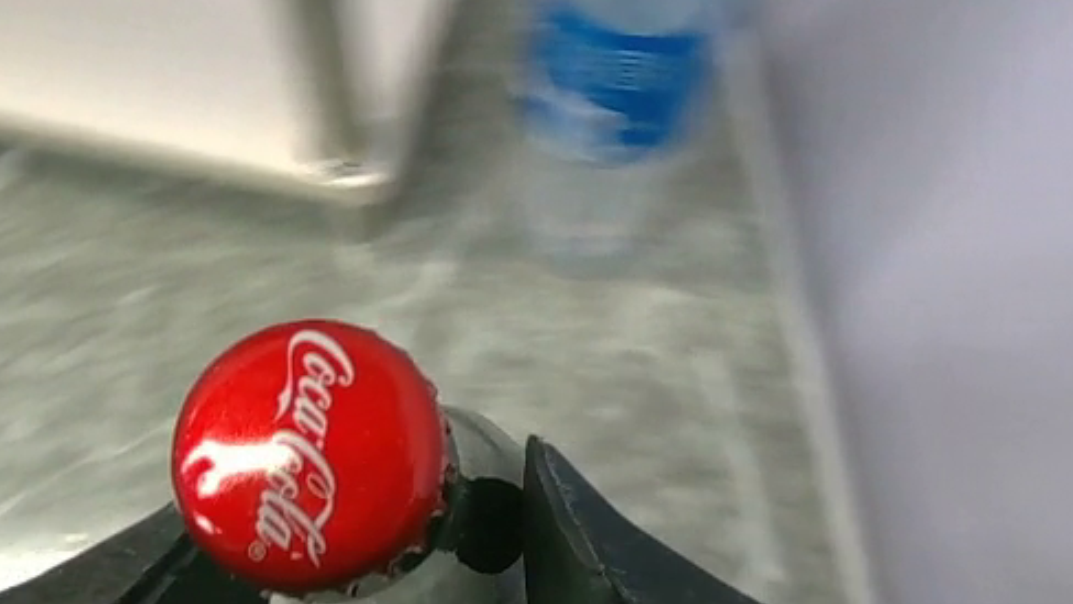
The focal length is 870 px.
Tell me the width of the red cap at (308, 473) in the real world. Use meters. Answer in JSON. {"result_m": 0.028}
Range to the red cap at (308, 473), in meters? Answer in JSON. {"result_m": 0.085}
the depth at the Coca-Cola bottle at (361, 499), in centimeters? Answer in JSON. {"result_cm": 8.6}
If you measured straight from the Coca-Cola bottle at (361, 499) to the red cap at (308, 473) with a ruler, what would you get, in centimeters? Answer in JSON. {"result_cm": 0.6}
